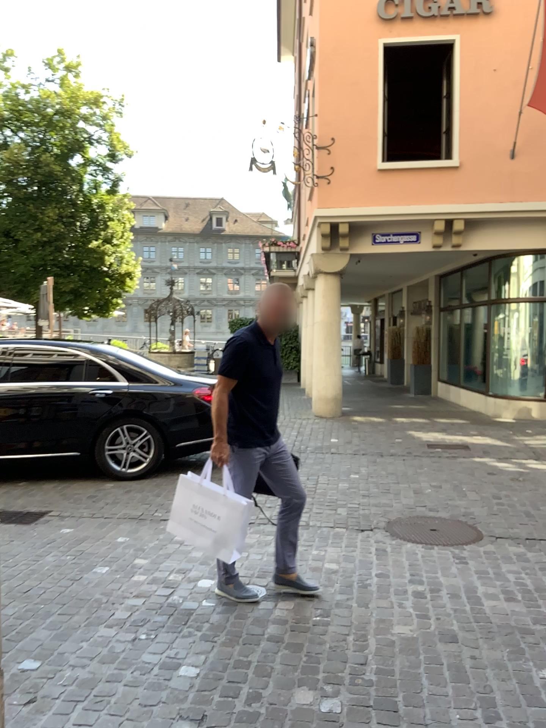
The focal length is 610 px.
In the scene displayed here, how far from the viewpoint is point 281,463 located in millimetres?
3441

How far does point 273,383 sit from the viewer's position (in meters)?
3.35

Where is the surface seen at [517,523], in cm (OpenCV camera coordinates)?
(195, 129, 488)

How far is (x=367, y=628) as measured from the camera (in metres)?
3.08

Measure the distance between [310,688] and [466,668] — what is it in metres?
0.73

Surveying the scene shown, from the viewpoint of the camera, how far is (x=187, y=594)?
3.49m

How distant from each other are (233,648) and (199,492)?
0.78 metres

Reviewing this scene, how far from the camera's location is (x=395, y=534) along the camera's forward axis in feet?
15.0

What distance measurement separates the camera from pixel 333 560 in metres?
4.04

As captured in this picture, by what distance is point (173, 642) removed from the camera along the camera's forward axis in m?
2.91

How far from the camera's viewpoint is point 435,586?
12.0ft

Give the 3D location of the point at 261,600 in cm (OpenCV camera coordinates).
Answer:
(-7, 132, 339)

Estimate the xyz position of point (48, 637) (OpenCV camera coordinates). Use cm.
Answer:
(-110, 134, 298)

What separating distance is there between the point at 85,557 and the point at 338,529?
1.85m

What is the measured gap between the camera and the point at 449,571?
153 inches
